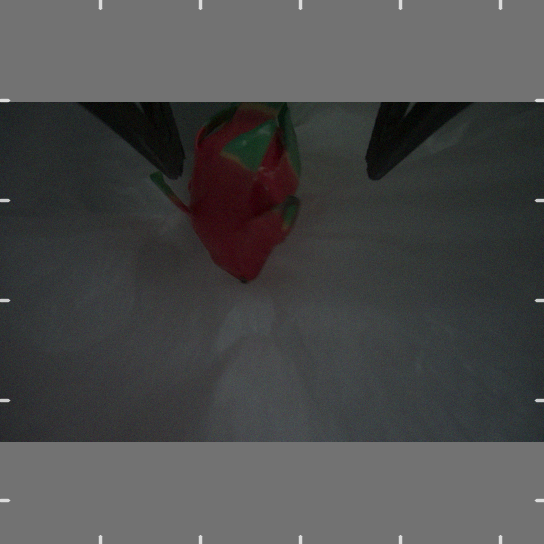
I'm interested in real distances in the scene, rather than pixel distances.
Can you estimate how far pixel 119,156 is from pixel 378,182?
264 mm
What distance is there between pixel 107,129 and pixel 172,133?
133 mm
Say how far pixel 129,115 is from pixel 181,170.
33 mm
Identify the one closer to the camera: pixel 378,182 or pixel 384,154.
Pixel 384,154
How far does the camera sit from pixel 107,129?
161 mm
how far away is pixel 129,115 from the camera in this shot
62 mm
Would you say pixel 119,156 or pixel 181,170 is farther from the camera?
Pixel 119,156
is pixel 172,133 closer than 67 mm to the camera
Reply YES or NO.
NO
